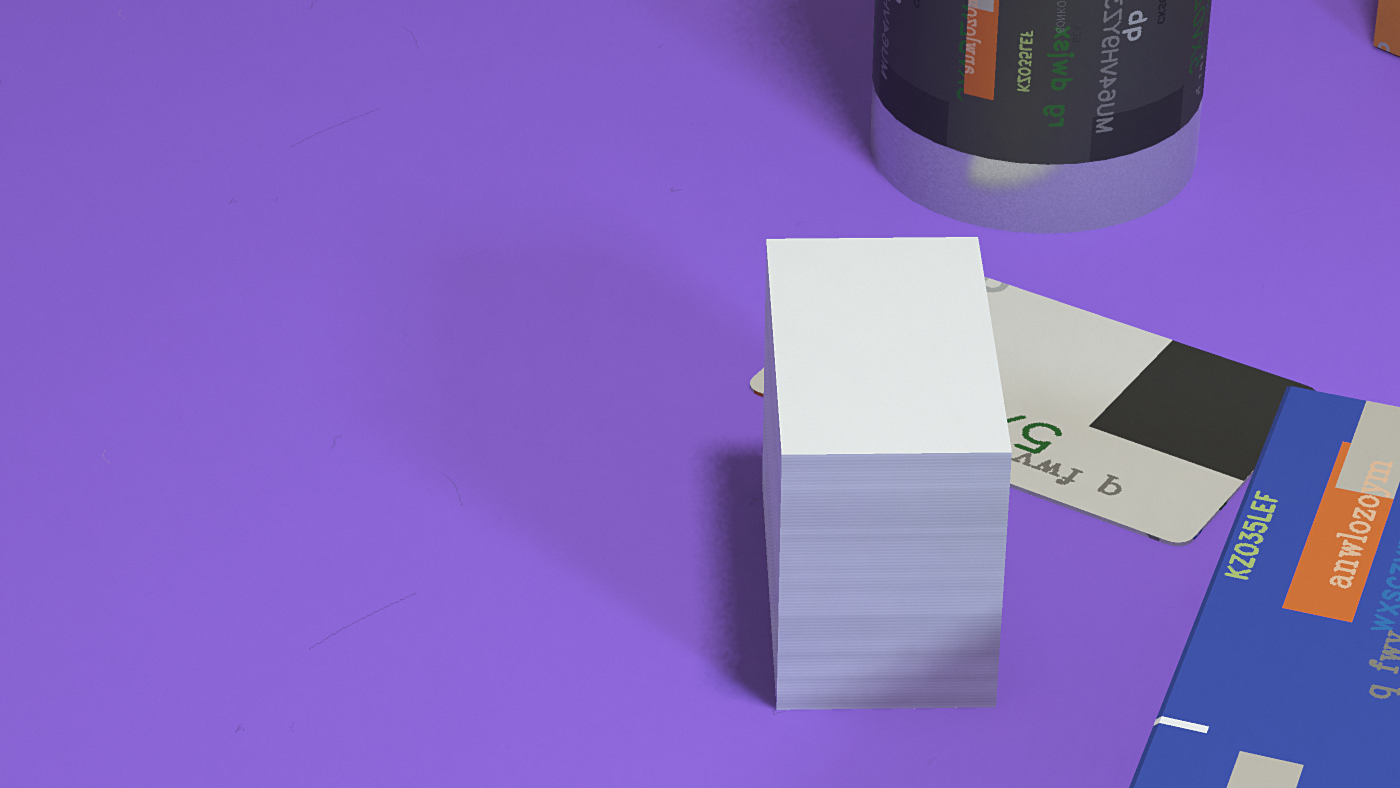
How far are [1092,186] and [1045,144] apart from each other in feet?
0.044

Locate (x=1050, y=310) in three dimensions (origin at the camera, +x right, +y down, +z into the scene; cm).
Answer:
(6.3, -1.5, 68.3)

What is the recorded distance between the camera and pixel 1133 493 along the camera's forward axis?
637 mm

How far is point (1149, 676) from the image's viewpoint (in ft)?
1.963

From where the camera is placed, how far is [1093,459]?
0.645 m

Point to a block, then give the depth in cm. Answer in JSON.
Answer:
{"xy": [883, 474], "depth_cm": 56.6}

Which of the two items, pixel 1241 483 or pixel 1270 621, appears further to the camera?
pixel 1241 483

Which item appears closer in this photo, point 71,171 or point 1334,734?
point 1334,734

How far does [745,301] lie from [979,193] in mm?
51

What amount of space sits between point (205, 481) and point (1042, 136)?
0.550ft

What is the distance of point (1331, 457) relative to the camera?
58.0 centimetres

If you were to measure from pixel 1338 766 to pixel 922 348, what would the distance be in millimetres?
103

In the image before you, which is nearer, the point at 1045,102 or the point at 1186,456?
the point at 1186,456

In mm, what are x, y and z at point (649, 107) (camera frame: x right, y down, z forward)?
(-10, -56, 744)

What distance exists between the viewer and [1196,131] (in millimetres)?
719

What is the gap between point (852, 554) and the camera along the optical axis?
57.4 cm

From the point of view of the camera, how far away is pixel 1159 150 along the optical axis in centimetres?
70.6

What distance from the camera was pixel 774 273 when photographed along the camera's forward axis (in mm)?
604
